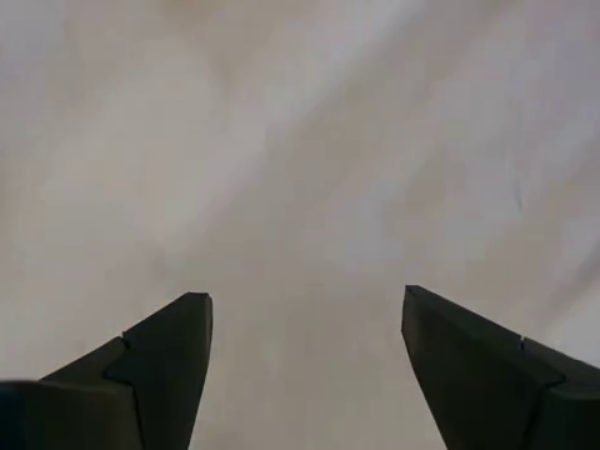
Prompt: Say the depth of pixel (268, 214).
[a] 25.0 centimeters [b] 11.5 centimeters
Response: [a]

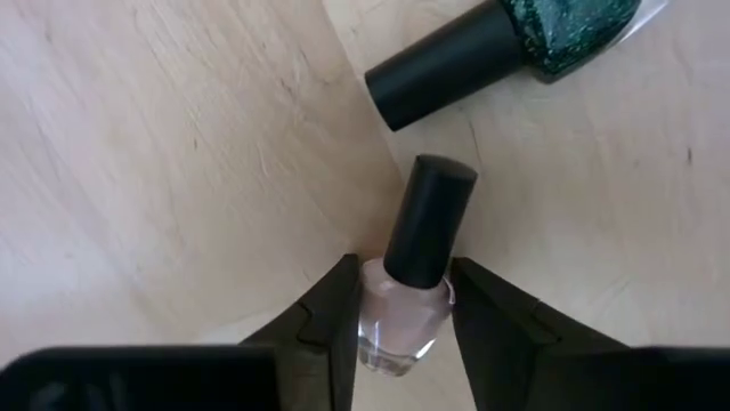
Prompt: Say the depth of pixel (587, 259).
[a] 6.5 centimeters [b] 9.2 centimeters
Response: [b]

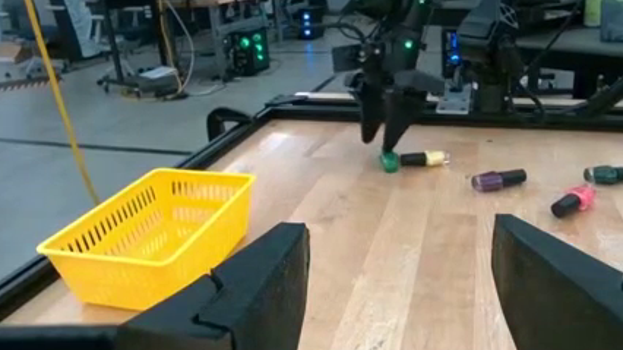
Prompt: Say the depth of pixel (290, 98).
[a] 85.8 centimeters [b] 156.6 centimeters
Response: [a]

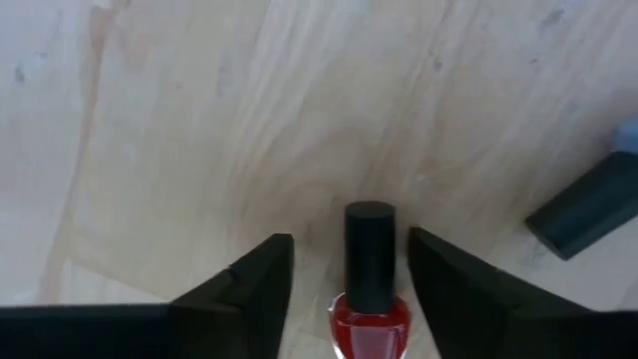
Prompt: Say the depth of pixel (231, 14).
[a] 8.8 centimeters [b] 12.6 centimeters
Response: [a]

